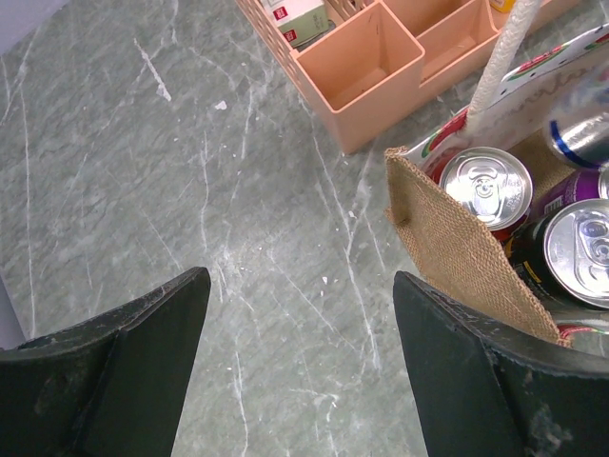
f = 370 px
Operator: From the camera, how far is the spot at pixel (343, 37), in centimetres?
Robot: 30.8 centimetres
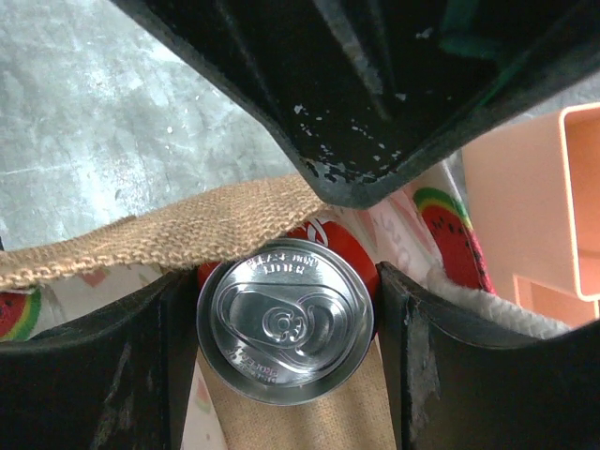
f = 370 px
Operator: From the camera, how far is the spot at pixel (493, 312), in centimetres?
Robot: 8.7 centimetres
